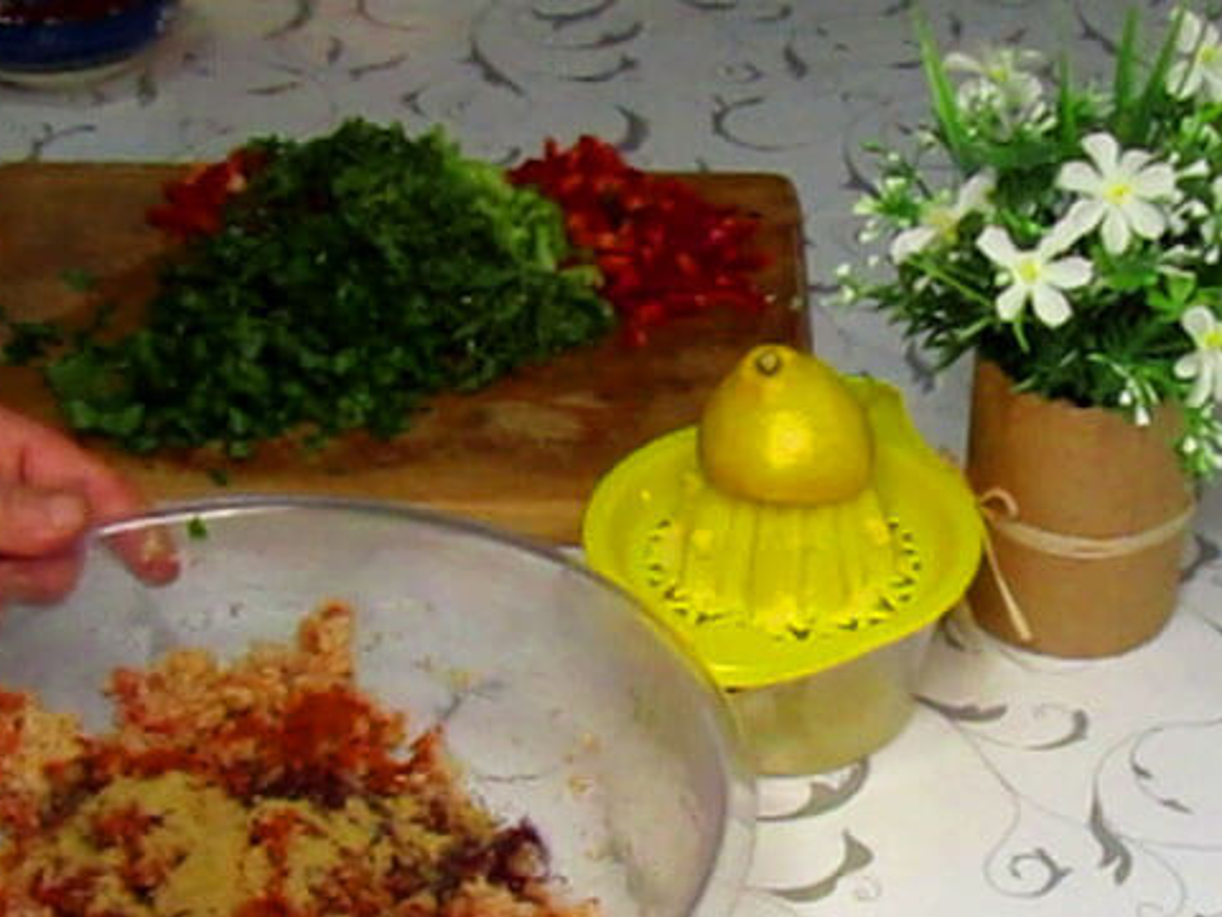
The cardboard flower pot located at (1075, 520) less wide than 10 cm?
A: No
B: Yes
B: Yes
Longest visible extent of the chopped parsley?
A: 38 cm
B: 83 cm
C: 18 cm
C: 18 cm
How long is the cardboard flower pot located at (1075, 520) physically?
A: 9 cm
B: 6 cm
A: 9 cm
